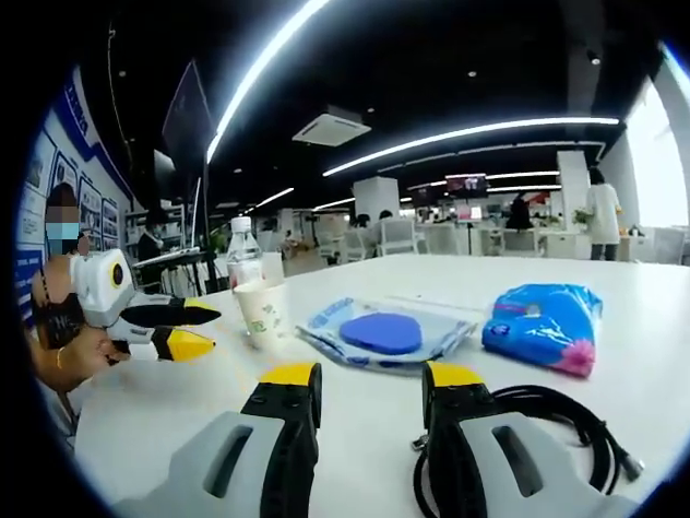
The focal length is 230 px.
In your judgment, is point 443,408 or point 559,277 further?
point 559,277

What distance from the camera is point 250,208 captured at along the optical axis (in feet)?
17.387

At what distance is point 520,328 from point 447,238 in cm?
282.3

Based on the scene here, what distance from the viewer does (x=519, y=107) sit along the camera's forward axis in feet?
7.155

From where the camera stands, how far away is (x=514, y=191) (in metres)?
3.908

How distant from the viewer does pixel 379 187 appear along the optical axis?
4.745 m

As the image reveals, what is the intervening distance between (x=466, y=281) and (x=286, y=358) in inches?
17.80

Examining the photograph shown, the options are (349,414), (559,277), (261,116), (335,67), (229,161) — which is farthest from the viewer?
(229,161)

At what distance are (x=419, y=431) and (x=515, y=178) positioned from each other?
5.474 meters

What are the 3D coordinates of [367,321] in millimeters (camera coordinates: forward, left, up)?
(297, -29, -82)

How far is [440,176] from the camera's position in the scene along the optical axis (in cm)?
461.7

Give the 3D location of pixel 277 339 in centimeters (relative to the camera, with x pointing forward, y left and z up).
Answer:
(27.3, 8.6, -10.0)

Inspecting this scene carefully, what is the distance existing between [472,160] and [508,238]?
9.672 feet

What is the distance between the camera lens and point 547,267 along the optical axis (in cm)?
52.3

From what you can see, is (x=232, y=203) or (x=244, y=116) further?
(x=232, y=203)

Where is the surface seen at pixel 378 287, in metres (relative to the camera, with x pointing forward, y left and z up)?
(0.555, -0.080, -0.070)

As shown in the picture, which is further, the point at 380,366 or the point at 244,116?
the point at 244,116

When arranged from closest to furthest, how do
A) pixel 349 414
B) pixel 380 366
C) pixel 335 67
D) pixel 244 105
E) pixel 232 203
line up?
1. pixel 349 414
2. pixel 380 366
3. pixel 335 67
4. pixel 244 105
5. pixel 232 203

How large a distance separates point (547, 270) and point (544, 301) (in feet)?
1.632

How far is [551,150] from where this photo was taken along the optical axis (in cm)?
301.4

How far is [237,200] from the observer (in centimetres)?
518.5

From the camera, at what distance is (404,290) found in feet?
1.658

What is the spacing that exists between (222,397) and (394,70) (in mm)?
3045
